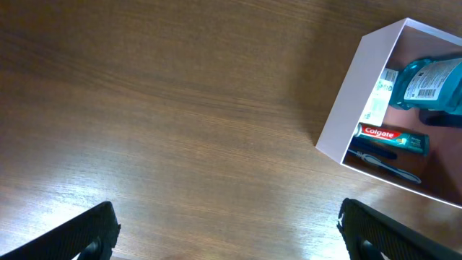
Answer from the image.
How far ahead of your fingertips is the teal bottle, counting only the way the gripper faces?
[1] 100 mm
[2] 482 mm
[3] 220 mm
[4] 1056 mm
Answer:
[3] 220 mm
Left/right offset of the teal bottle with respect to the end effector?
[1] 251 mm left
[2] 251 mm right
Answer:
[2] 251 mm right
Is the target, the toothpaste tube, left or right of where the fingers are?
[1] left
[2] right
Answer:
[2] right
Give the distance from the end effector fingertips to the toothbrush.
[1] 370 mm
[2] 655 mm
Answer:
[1] 370 mm
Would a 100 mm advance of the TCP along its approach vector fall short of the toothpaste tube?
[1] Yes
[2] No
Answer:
[1] Yes
